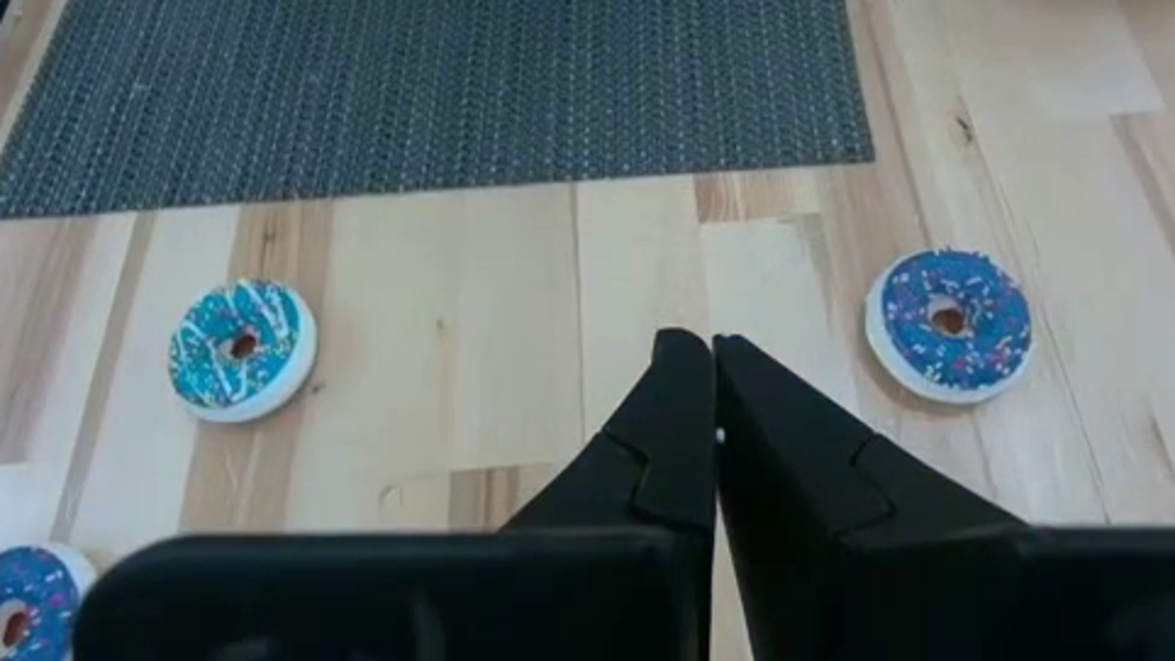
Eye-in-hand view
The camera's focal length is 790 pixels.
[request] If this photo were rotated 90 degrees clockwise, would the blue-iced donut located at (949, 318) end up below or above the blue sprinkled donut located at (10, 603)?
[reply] Below.
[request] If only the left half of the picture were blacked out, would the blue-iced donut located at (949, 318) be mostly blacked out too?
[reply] No.
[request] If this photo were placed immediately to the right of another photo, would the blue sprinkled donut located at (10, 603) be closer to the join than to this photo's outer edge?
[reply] Yes.
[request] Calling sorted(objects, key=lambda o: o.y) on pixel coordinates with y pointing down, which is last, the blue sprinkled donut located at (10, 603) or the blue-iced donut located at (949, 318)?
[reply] The blue sprinkled donut.
